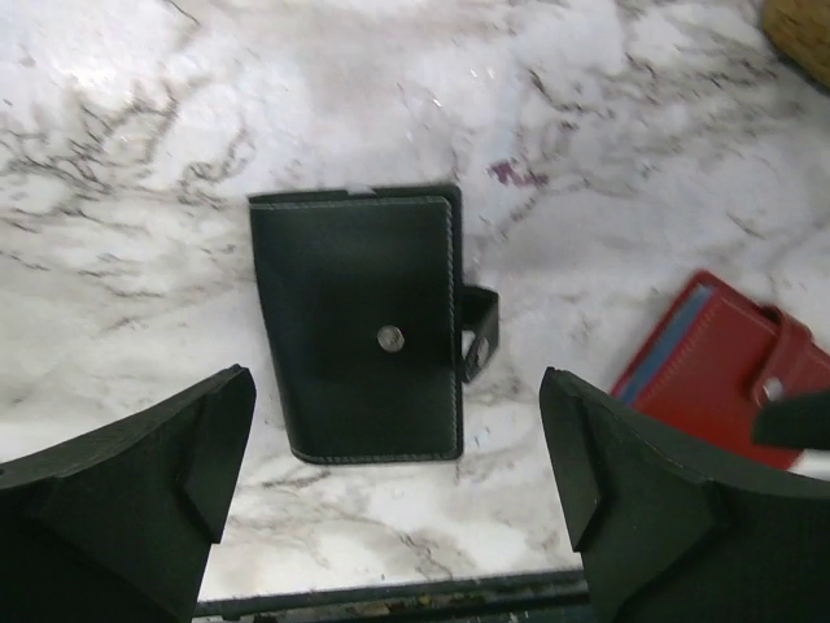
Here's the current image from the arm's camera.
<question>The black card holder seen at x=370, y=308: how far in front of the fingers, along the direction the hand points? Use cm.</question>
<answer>Approximately 3.6cm.</answer>
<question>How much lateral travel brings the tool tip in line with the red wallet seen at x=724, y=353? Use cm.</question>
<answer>Approximately 14.2cm right.</answer>
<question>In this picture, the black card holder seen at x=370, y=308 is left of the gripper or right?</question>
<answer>I'd say left.</answer>
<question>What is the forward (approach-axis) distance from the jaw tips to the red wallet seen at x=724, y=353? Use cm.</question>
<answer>About 5.0cm.</answer>
